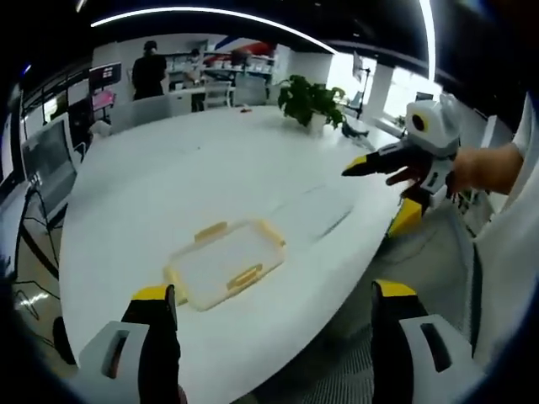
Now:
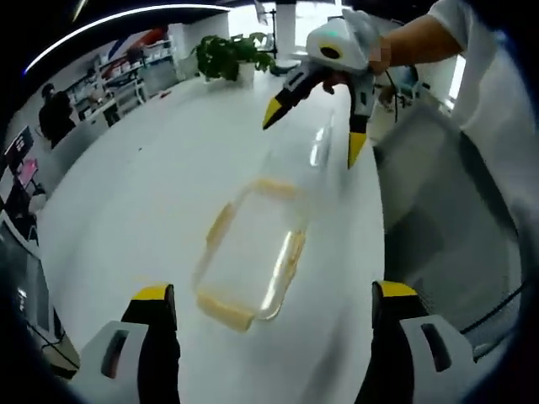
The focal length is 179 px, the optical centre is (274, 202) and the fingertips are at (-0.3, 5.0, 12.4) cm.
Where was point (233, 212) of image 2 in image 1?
[227, 231]
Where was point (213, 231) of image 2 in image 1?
[203, 234]
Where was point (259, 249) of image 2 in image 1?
[225, 264]
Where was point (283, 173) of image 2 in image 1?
[285, 224]
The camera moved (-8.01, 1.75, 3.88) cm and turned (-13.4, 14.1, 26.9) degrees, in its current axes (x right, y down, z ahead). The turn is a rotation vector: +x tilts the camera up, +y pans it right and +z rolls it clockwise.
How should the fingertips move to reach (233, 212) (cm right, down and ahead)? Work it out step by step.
Same point in image 1: (227, 231)
Lens distortion: small
With the camera's turn undone = (227, 231) rotated by (13.4, -14.1, -26.9) degrees = (189, 221)
Parallax in x = 189 - 233 = -44 px
Pixels from centre = 189 - 274 = -85 px
Depth = (focal length * move right - pixels from centre * move ahead) / parallax = (179 * (-8.01) - (-85) * 3.88) / (-44) = (-1433.79 - (-329.8)) / (-44) = -1103.99 / (-44) = 25.1 cm
Right of the camera = (x - centre x) * depth / focal length = (233 - 274) * 25.1 / 179 = -5.7 cm
Down from the camera = (y - centre y) * depth / focal length = (212 - 202) * 25.1 / 179 = 1.4 cm
From the fingertips = (right, down, depth) - fingertips = (-5.7, 1.4, 25.1) - (-0.3, 5.0, 12.4) = (-5.4, -3.6, 12.7) cm
Would the fingertips close on that exact spot? no
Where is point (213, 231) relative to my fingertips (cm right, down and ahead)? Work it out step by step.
Same point in image 1: (203, 234)
Lens distortion: small
With the camera's turn undone = (203, 234) rotated by (13.4, -14.1, -26.9) degrees = (166, 236)
Parallax in x = 166 - 213 = -47 px
Pixels from centre = 166 - 274 = -108 px
Depth = (focal length * move right - pixels from centre * move ahead) / parallax = (179 * (-8.01) - (-108) * 3.88) / (-47) = (-1433.79 - (-419.04)) / (-47) = -1014.75 / (-47) = 21.6 cm
Right of the camera: about -7.6 cm
Down from the camera: about 3.6 cm
From the fingertips = (right, down, depth) - fingertips = (-7.6, 3.6, 21.6) - (-0.3, 5.0, 12.4) = (-7.3, -1.4, 9.2) cm
Would the fingertips close on that exact spot? no
